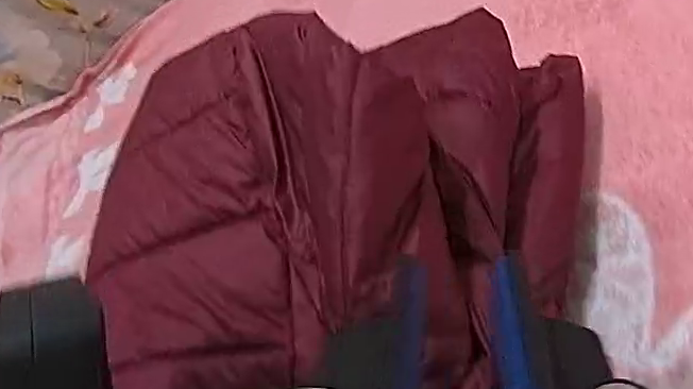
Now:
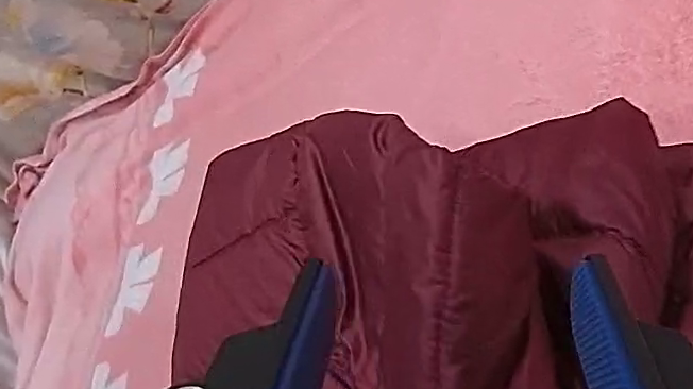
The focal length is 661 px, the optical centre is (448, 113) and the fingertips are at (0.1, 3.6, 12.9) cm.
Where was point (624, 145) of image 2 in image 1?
[483, 38]
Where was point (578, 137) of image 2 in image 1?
[449, 33]
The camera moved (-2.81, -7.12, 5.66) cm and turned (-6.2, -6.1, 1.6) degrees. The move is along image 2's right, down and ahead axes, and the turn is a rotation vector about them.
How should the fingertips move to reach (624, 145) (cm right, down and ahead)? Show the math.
Match in image 1: (483, 38)
Lens distortion: small
Without the rotation = (483, 38) rotated by (6.2, 6.1, -1.6) degrees = (552, -39)
Shift in y = -39 − 145 = -184 px
Pixels from centre = -39 − 113 = -152 px
Depth = (focal length × move down − pixels from centre × move ahead) ÷ shift = (661 × (-7.12) − (-152) × 5.66) ÷ (-184) = (-4706.32 − (-860.32)) ÷ (-184) = -3846 ÷ (-184) = 20.9 cm
Right of the camera = (x − centre x) × depth ÷ focal length = (624 − 448) × 20.9 ÷ 661 = 5.6 cm
Down from the camera = (y − centre y) × depth ÷ focal length = (145 − 113) × 20.9 ÷ 661 = 1.0 cm
Offset = (right, down, depth) − fingertips = (5.6, 1.0, 20.9) − (0.1, 3.6, 12.9) = (5.5, -2.6, 8.0) cm
Between the fingers? no
